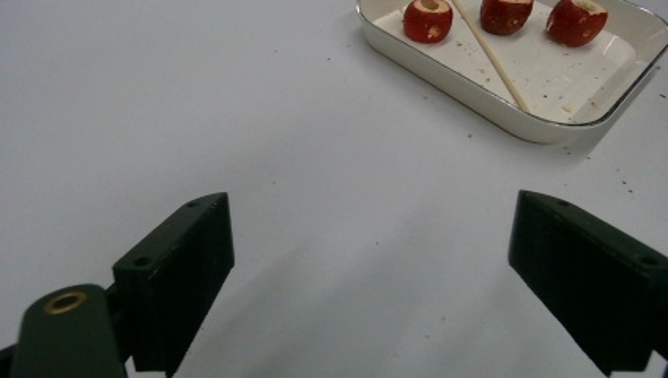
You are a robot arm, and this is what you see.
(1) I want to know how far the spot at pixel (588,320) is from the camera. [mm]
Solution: about 69 mm
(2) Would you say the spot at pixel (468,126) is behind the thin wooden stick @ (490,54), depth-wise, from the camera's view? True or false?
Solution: false
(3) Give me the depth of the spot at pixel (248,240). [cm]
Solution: about 13.3 cm
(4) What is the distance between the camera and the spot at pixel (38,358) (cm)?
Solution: about 4.6 cm
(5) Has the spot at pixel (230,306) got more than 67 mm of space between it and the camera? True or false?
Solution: true
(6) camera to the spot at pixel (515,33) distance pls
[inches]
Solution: about 8.7 in
